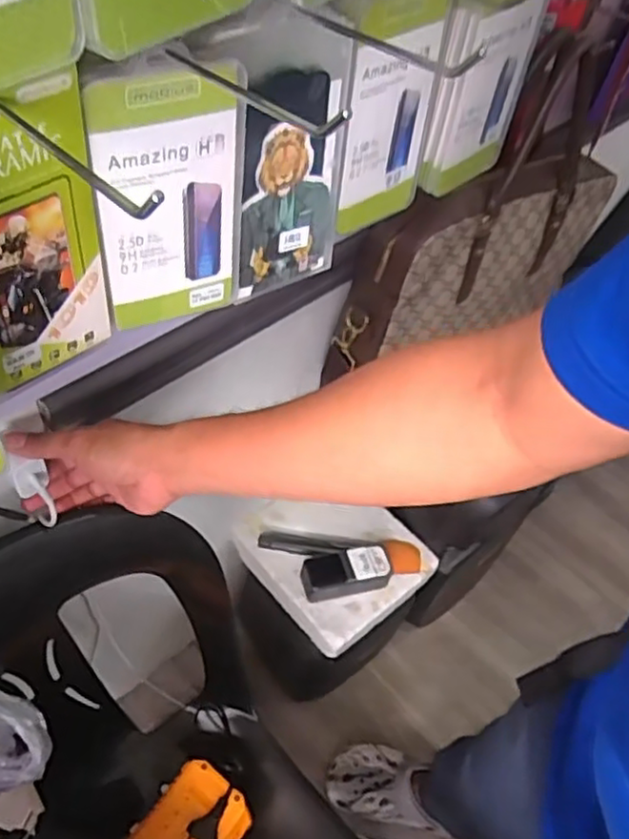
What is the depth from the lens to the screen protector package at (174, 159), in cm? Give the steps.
Opposite edges: (157, 57), (190, 315)
Actual span parallel to the image plane ≈ 15.6 cm
Span in pixels = √((190 - 157)² + (315 - 57)²) = 260 px
Focal length ≈ 670 px
Distance = focal length × actual span / span in pixels = 670 × 15.6 / 260 = 40.2 cm
